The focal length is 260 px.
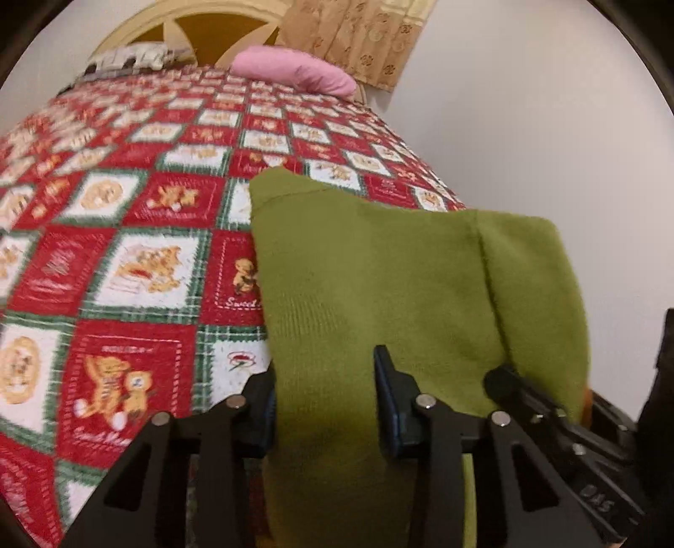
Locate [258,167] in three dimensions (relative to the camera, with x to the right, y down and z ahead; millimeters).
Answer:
(-87, -151, 291)

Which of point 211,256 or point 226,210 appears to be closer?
point 211,256

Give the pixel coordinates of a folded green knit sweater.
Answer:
(379, 270)

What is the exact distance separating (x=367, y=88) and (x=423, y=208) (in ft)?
4.961

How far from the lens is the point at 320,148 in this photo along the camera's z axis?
0.416m

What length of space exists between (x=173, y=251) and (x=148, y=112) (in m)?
0.434

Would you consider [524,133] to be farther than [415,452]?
Yes

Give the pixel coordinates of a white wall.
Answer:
[546, 127]

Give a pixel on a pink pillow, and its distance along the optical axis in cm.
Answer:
(294,74), 78.6 cm

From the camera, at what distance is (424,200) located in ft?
1.395

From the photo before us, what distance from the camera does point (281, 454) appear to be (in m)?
0.087

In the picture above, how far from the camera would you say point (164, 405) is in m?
0.109

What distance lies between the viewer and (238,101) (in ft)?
1.581

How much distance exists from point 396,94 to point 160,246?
190.8cm

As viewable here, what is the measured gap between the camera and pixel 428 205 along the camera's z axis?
0.419m

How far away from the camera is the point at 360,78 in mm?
1201

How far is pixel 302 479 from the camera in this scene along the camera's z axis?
85 mm

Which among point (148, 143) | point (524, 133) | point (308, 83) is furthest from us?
point (524, 133)

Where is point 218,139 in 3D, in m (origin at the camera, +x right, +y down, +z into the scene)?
(-0.164, -0.225, 0.318)

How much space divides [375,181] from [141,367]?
399 millimetres

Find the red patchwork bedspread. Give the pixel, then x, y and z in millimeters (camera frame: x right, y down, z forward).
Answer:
(138, 270), at (-135, -14, 149)
